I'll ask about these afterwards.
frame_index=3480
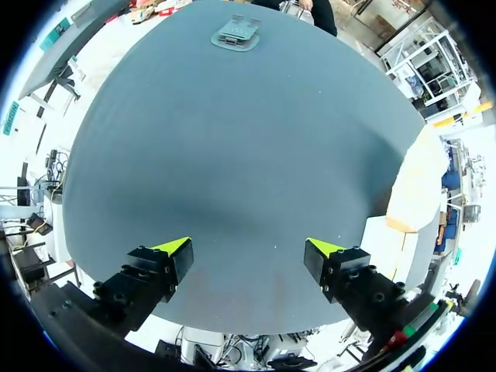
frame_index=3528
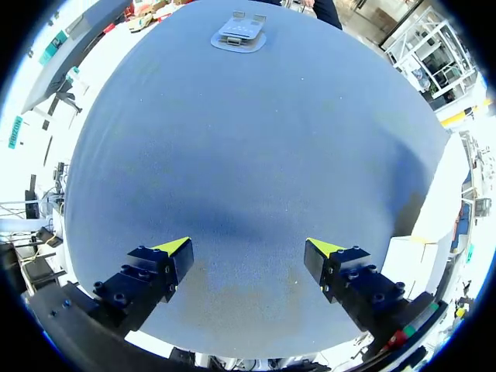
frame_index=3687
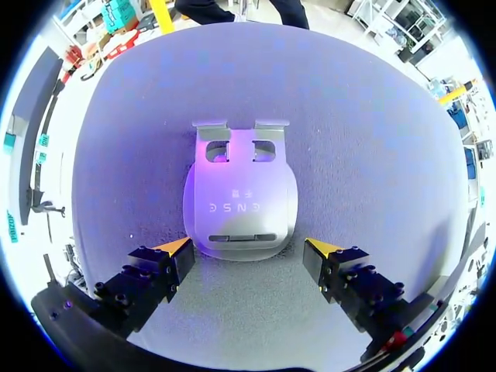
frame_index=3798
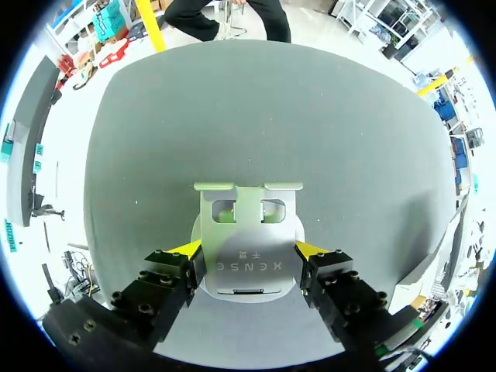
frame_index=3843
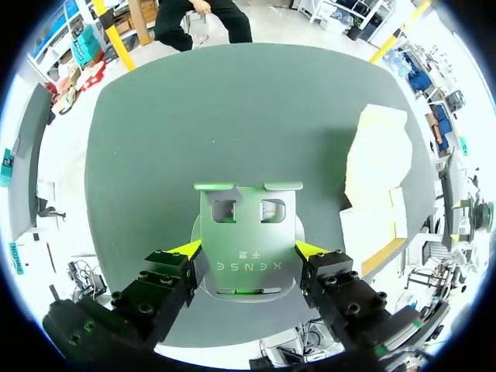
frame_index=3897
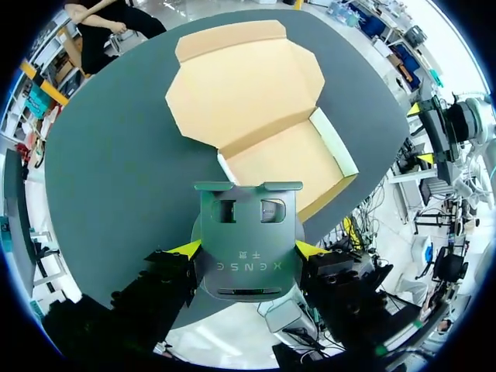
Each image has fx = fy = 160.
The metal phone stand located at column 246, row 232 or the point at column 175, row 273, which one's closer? the point at column 175, row 273
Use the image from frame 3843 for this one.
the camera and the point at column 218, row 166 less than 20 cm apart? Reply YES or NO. NO
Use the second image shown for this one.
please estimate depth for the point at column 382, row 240 16.6 cm
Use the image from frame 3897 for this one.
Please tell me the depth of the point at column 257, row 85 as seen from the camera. 20.6 cm
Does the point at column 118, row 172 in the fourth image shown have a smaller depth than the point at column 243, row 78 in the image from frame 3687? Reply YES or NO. NO
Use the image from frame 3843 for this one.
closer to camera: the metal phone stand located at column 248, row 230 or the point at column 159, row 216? the metal phone stand located at column 248, row 230
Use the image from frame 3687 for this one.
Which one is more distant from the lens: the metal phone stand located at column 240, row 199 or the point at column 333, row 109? the point at column 333, row 109
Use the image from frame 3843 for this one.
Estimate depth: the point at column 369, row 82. 37.0 cm
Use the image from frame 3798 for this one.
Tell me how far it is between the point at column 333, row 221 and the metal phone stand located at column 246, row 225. 12.9 cm
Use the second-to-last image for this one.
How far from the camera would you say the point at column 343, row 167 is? 29.3 cm
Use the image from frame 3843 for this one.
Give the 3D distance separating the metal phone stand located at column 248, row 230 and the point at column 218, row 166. 18.9 cm
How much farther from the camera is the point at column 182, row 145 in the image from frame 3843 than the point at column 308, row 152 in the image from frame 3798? 8.4 cm
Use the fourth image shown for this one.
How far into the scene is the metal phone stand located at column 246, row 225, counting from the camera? 9.5 cm
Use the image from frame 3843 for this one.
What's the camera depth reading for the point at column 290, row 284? 9.6 cm
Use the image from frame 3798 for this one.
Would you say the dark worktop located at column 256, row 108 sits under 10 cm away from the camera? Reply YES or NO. NO
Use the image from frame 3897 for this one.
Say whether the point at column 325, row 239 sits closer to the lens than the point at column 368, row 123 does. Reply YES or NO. NO
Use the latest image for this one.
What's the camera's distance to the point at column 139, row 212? 22.9 cm
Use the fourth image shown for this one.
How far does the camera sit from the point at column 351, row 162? 18.5 cm
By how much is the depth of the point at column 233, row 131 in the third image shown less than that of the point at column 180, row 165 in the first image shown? 7.6 cm
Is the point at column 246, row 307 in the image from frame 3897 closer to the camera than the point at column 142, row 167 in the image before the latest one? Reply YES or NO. NO
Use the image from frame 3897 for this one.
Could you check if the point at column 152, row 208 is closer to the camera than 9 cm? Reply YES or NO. NO
